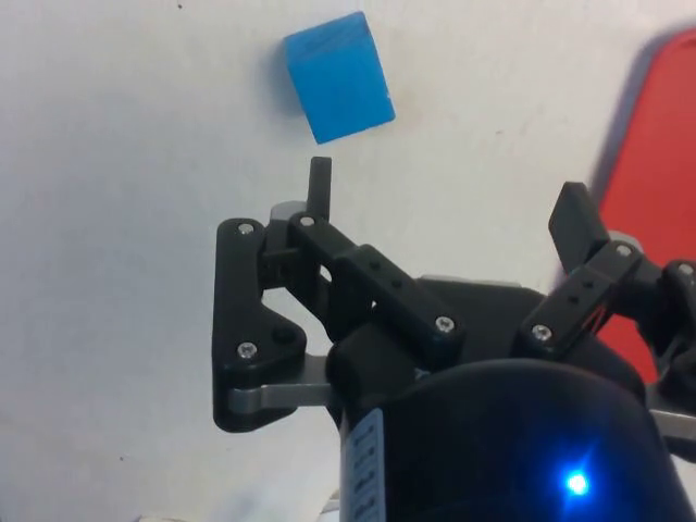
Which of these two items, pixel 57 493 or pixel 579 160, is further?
pixel 57 493

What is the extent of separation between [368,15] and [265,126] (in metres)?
0.094

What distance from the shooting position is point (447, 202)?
0.474 meters

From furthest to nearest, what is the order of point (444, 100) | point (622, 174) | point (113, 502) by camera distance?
point (113, 502), point (622, 174), point (444, 100)

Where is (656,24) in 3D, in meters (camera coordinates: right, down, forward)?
(0.188, -0.152, 0.408)

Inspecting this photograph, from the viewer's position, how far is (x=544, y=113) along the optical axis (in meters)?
0.438

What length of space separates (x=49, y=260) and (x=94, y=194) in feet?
0.223

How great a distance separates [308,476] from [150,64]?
1.366 ft

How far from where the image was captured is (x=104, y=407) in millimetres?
571

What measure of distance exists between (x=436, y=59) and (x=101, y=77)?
0.205 m

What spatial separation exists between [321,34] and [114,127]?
0.147 metres

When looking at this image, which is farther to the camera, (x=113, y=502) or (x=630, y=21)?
(x=113, y=502)

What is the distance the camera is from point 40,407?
1.856ft

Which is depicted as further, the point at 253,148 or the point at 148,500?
the point at 148,500

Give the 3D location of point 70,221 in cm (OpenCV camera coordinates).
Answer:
(-19.4, -3.6, 46.2)

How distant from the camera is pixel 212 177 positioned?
0.450m

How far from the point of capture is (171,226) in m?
0.470

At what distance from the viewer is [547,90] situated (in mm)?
429

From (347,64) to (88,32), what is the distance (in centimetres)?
15.6

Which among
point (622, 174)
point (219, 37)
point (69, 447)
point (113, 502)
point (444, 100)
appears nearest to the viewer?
point (219, 37)

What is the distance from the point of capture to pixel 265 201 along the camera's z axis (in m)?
0.463

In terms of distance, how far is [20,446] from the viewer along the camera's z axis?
1.944 ft

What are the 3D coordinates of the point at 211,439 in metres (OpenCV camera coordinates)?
(-0.127, 0.153, 0.607)
